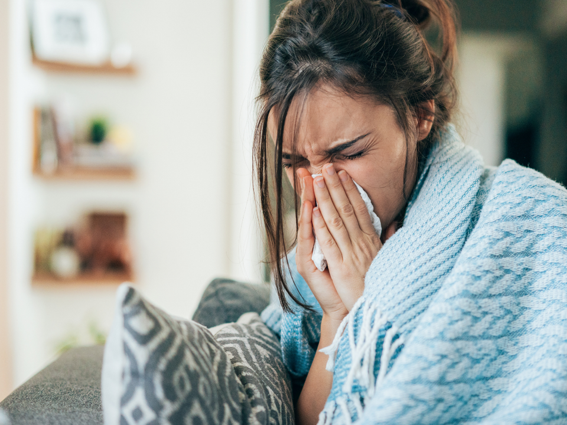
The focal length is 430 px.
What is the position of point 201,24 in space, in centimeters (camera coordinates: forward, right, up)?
(231, -44, 101)

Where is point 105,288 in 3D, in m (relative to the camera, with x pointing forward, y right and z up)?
(2.31, -0.96, -0.41)

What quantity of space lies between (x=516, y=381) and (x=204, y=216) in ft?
6.54

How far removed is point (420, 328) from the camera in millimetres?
518

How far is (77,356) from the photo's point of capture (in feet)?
3.12

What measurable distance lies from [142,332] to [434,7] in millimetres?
862

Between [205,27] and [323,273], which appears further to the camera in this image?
[205,27]

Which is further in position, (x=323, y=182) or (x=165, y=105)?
(x=165, y=105)

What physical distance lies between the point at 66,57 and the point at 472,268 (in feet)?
7.43

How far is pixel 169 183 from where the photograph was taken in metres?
2.35

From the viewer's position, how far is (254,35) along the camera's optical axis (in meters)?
2.16

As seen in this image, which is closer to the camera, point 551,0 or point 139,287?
point 551,0

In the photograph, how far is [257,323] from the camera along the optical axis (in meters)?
0.85

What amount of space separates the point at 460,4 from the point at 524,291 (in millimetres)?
1860

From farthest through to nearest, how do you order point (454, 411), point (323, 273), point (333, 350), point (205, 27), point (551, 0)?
point (205, 27) > point (551, 0) > point (323, 273) > point (333, 350) > point (454, 411)

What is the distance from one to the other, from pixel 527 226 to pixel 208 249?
1.95 m

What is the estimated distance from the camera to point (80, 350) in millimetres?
1014

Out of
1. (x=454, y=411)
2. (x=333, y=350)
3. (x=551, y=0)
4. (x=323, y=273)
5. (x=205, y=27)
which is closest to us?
(x=454, y=411)

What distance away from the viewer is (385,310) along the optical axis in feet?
1.88

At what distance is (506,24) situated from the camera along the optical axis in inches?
77.9

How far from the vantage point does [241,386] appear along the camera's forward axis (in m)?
0.57

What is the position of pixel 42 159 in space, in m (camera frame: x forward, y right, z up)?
(2.16, -1.21, 0.27)

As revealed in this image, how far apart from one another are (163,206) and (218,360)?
6.23 feet
